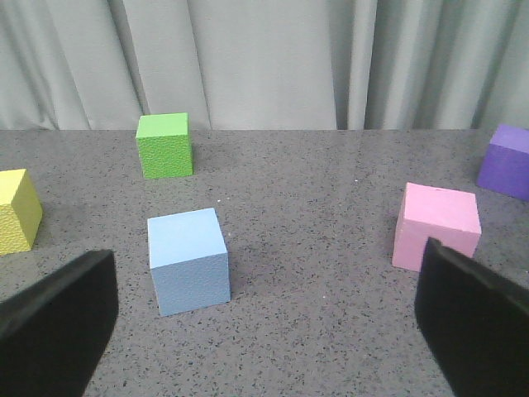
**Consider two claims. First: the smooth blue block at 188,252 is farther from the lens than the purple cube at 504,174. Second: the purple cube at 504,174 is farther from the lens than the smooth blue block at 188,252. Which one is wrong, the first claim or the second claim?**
The first claim.

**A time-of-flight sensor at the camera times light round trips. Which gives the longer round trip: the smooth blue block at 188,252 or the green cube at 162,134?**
The green cube.

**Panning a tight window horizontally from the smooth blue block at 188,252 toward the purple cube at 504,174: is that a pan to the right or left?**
Right.

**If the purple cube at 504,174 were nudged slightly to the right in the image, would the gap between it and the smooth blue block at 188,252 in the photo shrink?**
No.

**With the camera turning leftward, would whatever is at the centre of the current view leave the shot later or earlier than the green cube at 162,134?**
Earlier.

